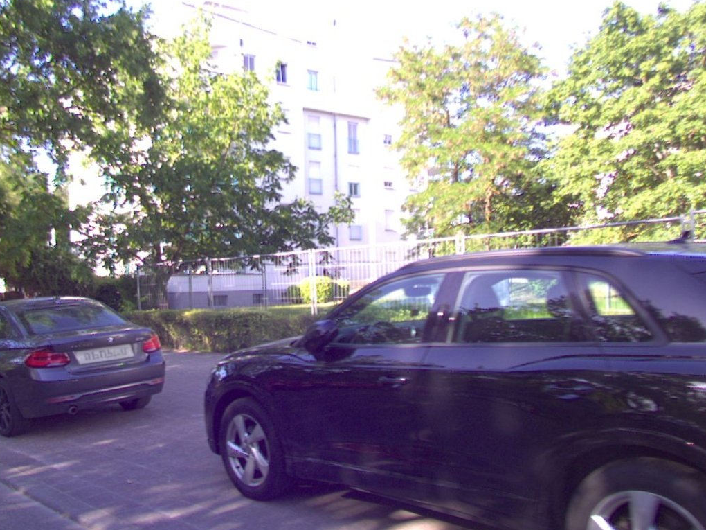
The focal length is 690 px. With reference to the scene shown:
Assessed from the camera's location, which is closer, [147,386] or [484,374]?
[484,374]

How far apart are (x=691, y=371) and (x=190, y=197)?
782 inches

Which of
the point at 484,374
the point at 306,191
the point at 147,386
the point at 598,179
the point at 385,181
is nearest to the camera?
the point at 484,374

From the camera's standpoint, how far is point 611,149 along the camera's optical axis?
23540 mm

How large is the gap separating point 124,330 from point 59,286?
86.8 ft

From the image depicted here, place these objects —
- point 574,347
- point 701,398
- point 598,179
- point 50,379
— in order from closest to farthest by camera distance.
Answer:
point 701,398 < point 574,347 < point 50,379 < point 598,179

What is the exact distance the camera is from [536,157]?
1280 inches

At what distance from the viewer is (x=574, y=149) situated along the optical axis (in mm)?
25986

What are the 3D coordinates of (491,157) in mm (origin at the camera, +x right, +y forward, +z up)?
(5025, 26518, 3815)

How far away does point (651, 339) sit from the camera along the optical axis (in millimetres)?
2880

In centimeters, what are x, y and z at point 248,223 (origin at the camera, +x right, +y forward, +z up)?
(-385, 2512, 147)

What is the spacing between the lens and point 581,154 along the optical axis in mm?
24536

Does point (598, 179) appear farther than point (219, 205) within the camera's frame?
Yes

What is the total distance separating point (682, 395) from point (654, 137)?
22173 mm

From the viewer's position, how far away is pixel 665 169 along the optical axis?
25620 millimetres

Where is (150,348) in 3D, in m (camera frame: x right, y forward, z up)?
(-2.31, 7.62, -0.92)

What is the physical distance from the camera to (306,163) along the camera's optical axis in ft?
142

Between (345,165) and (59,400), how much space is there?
39.6 m

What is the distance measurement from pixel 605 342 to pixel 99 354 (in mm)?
5415

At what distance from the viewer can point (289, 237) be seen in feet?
80.4

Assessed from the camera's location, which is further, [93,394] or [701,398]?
[93,394]

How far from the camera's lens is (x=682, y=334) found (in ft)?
9.44

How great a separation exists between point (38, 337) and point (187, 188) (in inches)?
537
